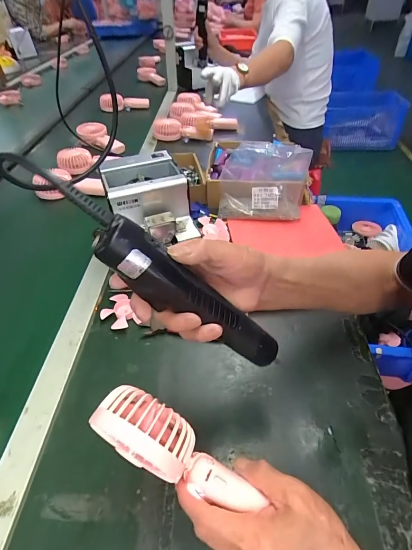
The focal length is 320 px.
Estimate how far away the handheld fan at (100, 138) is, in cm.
94.5
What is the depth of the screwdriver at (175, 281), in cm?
28.2
